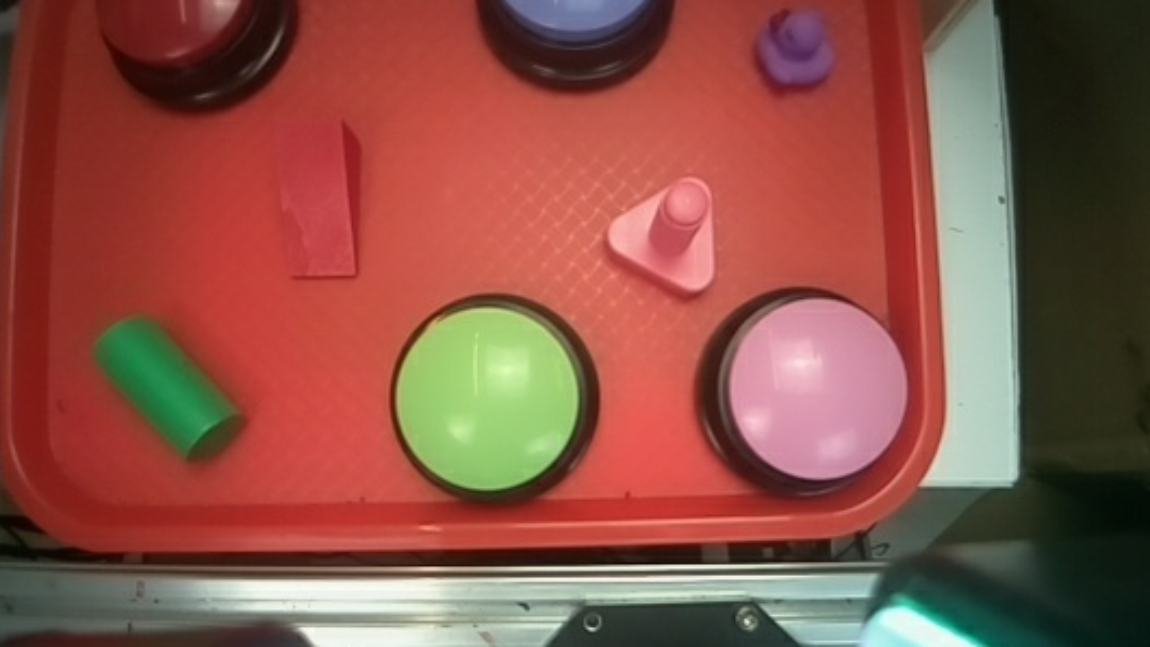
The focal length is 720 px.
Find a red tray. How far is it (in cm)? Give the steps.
Location: (908, 207)
Opposite edges: (1, 217), (934, 217)
Span in the image = 934 − 1 = 933 px
Actual span ≈ 39.4 cm
Depth = focal length × actual span ÷ span in the image = 720 × 39.4 ÷ 933 = 30.4 cm
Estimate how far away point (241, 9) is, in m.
0.274
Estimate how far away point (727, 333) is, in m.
0.288
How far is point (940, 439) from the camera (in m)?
0.293
